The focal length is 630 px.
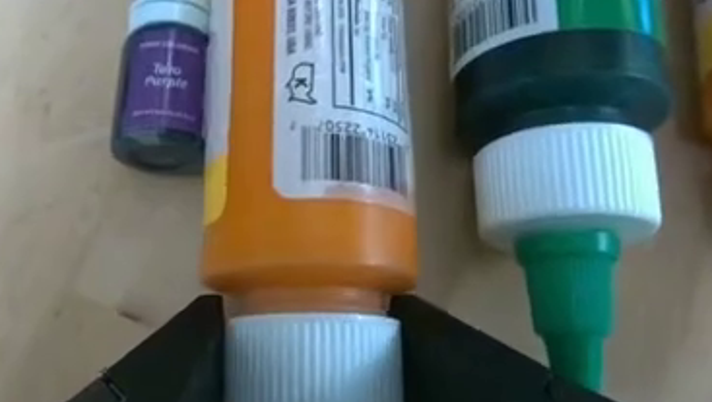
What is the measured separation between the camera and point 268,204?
3.60 inches

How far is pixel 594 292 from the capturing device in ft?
0.333

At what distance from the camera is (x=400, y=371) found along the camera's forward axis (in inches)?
3.77

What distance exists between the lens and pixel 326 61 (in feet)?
0.321

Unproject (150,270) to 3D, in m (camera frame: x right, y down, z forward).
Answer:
(-0.039, 0.013, 0.116)

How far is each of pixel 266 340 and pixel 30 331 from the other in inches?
2.04

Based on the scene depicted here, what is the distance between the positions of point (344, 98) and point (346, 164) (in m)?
0.010

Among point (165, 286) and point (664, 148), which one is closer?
point (165, 286)

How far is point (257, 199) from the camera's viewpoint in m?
0.092

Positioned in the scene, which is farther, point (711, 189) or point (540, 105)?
point (711, 189)

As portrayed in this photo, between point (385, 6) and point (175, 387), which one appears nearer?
point (175, 387)

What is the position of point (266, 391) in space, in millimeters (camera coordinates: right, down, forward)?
(-13, 27, 87)

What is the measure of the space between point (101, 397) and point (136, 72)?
0.065 metres

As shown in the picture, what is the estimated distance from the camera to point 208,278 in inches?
3.71

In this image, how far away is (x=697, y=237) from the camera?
0.131m

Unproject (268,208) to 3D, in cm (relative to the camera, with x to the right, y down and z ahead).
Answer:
(-1.3, 0.1, 9.1)

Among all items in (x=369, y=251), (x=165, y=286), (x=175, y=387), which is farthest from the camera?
(x=165, y=286)

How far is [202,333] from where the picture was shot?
8.8 cm

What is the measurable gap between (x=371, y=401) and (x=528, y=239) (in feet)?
0.118

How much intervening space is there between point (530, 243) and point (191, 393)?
0.058m

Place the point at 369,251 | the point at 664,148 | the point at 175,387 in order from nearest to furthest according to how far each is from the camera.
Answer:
the point at 175,387
the point at 369,251
the point at 664,148

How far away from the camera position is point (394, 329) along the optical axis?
0.312ft

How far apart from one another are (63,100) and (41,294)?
41mm
